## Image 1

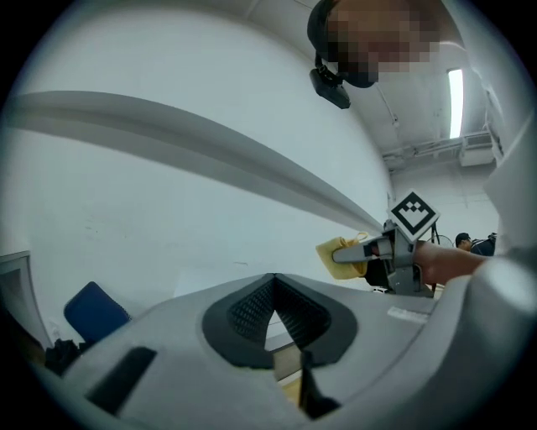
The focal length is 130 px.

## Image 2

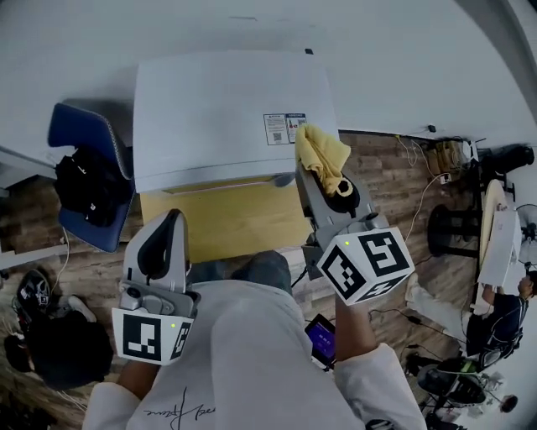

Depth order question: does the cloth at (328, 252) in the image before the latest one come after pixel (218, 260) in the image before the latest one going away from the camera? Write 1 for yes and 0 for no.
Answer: 0
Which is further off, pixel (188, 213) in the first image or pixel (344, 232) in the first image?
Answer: The farther one is pixel (344, 232) in the first image.
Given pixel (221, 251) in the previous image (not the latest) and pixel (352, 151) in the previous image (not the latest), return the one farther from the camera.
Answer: Pixel (352, 151) in the previous image (not the latest) lies farther out.
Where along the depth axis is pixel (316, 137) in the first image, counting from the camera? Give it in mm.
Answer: 689mm from the camera.
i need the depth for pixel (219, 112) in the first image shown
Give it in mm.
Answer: 383mm from the camera.
